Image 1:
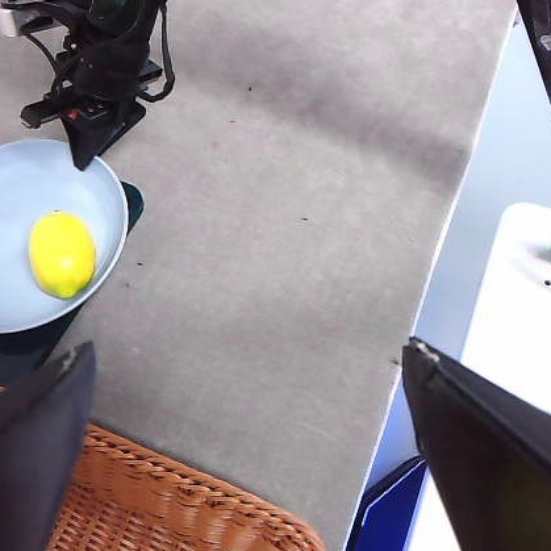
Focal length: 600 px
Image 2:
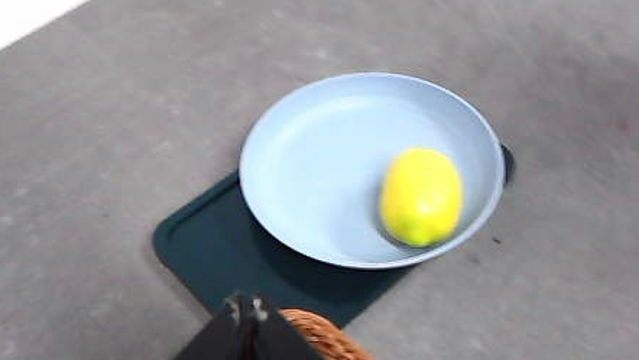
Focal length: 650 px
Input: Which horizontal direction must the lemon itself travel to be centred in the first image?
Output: Right
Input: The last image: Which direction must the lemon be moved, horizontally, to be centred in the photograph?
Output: Left
